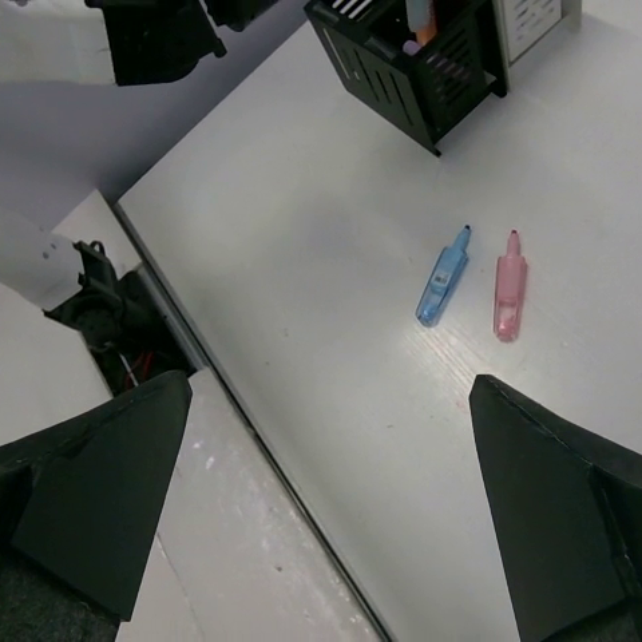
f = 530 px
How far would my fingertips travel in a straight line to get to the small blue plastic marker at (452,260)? about 40.5cm
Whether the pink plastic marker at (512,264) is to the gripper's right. yes
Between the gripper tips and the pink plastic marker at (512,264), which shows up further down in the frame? the gripper tips
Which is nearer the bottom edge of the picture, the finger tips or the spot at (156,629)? the spot at (156,629)
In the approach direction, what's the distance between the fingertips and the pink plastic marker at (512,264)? about 28.7cm
